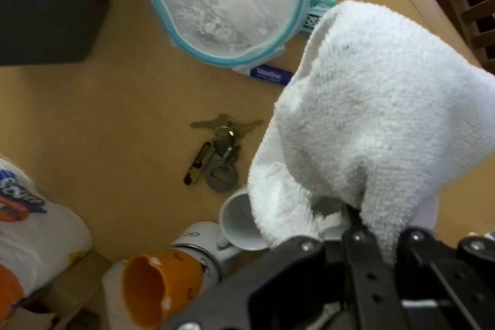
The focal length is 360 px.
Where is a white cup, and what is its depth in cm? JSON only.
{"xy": [239, 229], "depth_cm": 47.2}
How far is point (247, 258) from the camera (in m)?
0.54
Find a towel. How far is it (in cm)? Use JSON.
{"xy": [394, 116], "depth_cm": 12.6}
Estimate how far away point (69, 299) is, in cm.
47.4
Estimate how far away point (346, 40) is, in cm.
13.2
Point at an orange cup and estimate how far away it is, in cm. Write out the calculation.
Location: (150, 282)
Opposite edges: (126, 307), (190, 256)
Apparent size = sqrt((190 - 126)**2 + (307 - 256)**2) = 82 px
Physical size ~ 9.2 cm
Depth = focal length * physical size / apparent size = 360 * 9.2 / 82 = 40.4 cm
